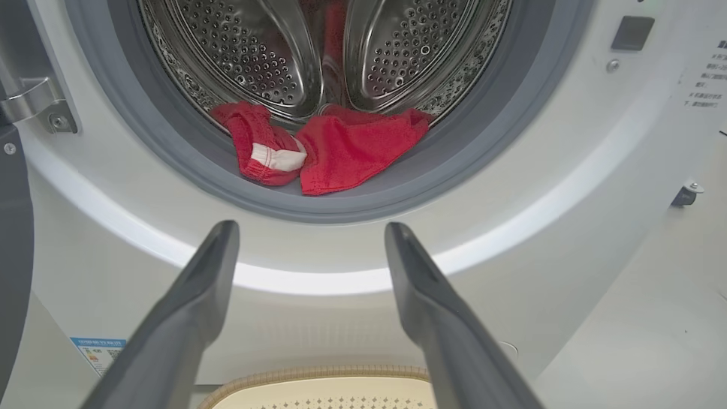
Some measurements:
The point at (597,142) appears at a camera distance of 28.7 centimetres.
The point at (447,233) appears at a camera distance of 33.4 centimetres.
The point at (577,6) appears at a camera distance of 23.4 centimetres.
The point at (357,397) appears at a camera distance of 40.3 centimetres.
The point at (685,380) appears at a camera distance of 75.9 centimetres.
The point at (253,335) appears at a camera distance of 36.5 centimetres.
